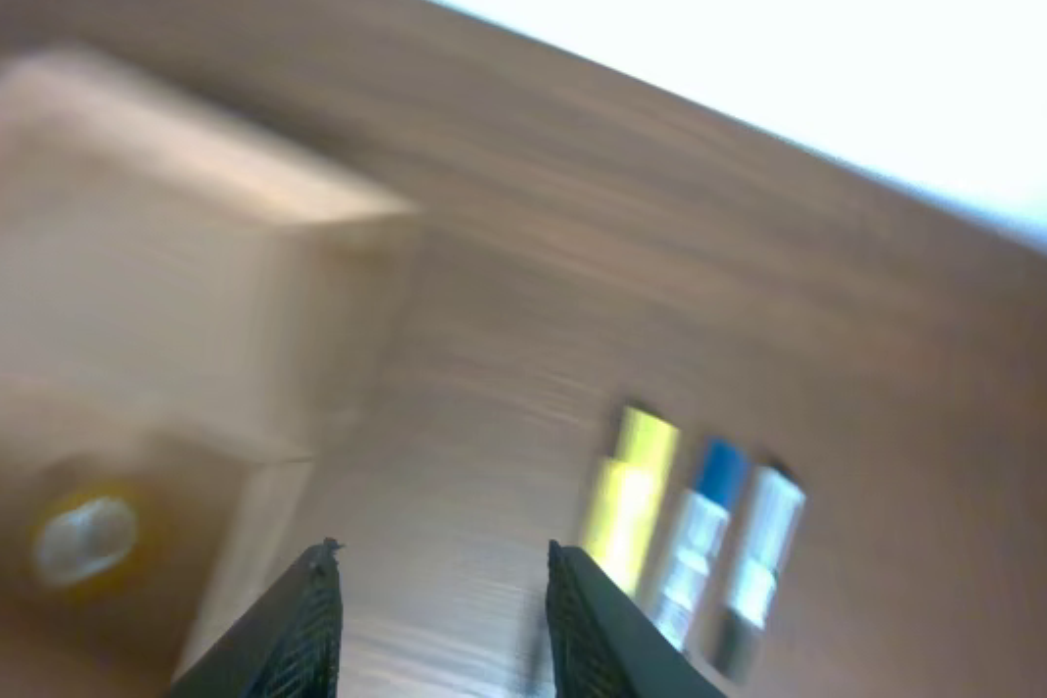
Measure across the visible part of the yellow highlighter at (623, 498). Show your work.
Real span ≈ 4.6 cm
Opposite edges: (594, 490), (660, 509)
Span in pixels = √((660 - 594)² + (509 - 490)²) = 69 px
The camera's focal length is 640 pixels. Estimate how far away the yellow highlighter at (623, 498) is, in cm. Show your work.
Distance from the camera = focal length × real span / span in pixels = 640 × 4.6 / 69 = 42.7 cm
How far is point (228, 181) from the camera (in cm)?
33.1
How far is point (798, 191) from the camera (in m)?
0.46
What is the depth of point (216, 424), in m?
0.27
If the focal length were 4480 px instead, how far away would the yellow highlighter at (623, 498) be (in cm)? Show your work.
Distance from the camera = focal length × real span / span in pixels = 4480 × 4.6 / 69 = 298.7 cm
